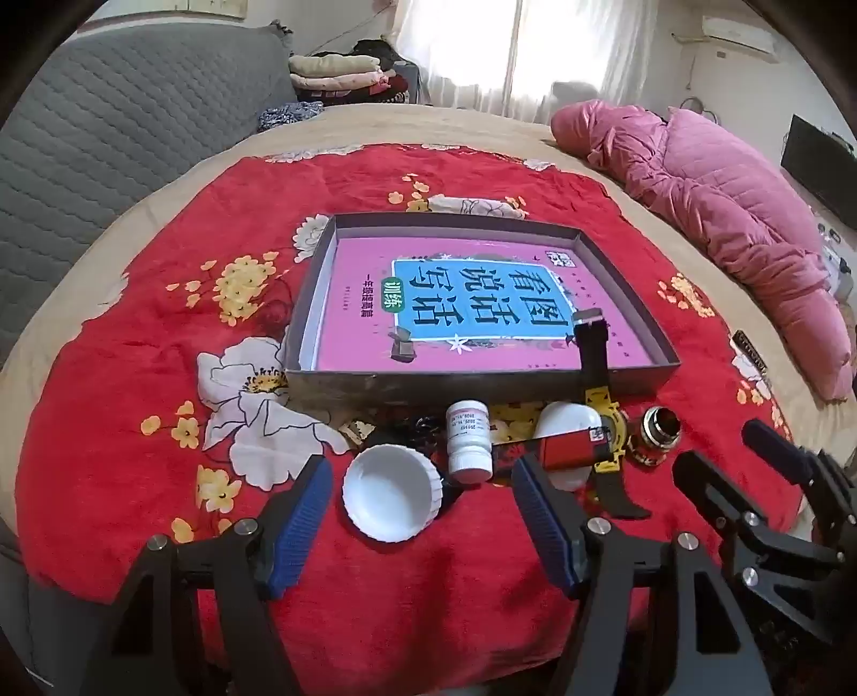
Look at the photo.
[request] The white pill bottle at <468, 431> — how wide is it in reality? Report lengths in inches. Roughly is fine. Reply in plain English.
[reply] The white pill bottle at <468, 431> has a width of 1 inch.
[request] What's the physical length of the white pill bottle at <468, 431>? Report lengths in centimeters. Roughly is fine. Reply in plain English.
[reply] The object referred to as the white pill bottle at <468, 431> is roughly 5 centimeters long.
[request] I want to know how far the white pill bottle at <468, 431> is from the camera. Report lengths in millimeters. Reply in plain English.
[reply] Looking through the camera, the white pill bottle at <468, 431> is about 189 millimeters away.
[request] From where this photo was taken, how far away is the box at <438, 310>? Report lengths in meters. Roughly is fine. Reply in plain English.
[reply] The camera sees the box at <438, 310> at a depth of 0.27 meters.
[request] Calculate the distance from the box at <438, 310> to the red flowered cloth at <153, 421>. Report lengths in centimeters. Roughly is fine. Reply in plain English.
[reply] Straight-line distance, the box at <438, 310> to the red flowered cloth at <153, 421>: 25 centimeters.
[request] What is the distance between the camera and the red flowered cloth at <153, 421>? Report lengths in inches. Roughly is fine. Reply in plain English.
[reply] In camera coordinates, the red flowered cloth at <153, 421> has a depth of 7 inches.
